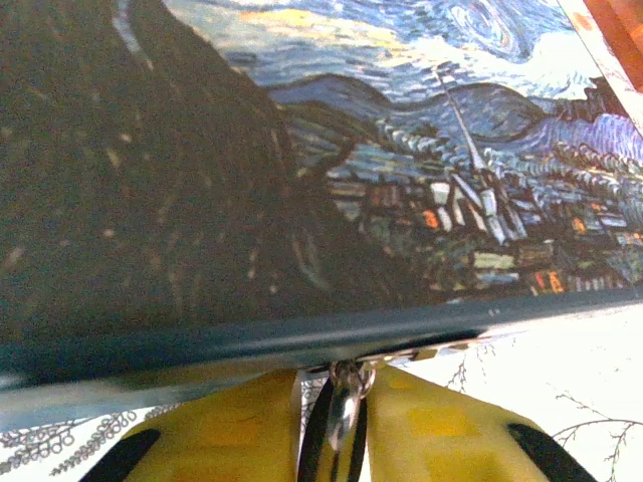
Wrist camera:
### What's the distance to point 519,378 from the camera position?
15 cm

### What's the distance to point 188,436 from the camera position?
6 cm

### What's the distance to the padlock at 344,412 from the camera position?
8 cm

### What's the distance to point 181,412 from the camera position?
7 cm

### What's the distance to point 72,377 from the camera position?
6 cm

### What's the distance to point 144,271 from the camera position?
7 cm

